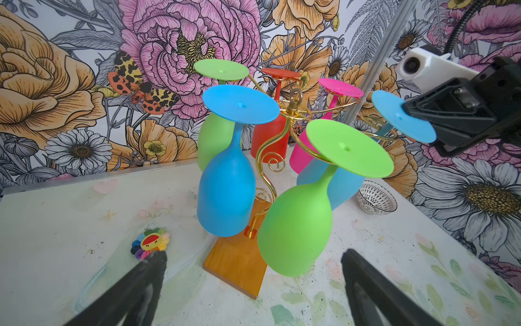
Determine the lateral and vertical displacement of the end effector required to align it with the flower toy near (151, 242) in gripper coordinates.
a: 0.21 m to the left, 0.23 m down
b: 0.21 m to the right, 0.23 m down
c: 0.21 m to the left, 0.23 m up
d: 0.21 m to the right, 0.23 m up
a
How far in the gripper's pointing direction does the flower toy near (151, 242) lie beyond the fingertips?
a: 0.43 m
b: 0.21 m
b
